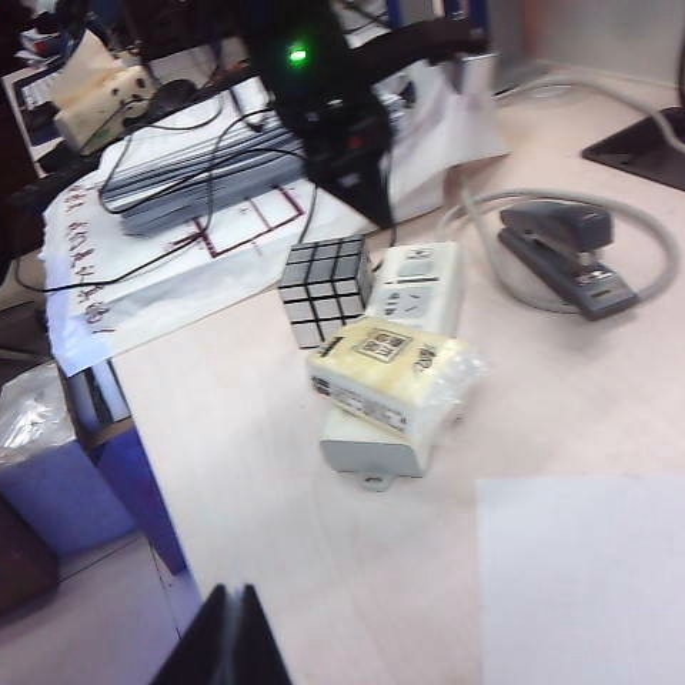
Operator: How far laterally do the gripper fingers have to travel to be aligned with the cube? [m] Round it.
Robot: Right 0.02 m
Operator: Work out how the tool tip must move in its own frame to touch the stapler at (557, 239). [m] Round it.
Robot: Right 0.18 m; down 0.09 m; forward 0.35 m
